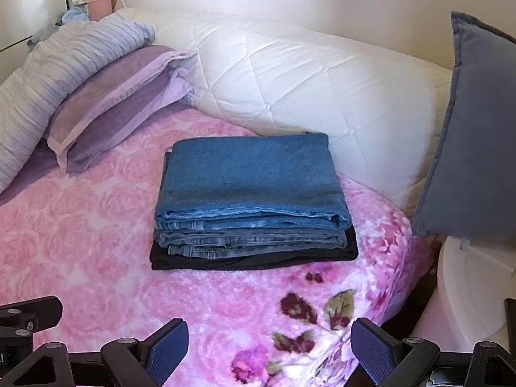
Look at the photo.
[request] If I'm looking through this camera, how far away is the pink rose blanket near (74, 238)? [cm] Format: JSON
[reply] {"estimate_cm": 60.2}
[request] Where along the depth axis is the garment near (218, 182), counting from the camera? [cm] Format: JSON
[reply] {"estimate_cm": 53.8}
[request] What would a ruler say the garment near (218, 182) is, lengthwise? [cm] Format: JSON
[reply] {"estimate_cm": 30.7}
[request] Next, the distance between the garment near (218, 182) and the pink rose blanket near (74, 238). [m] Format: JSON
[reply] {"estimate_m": 0.329}
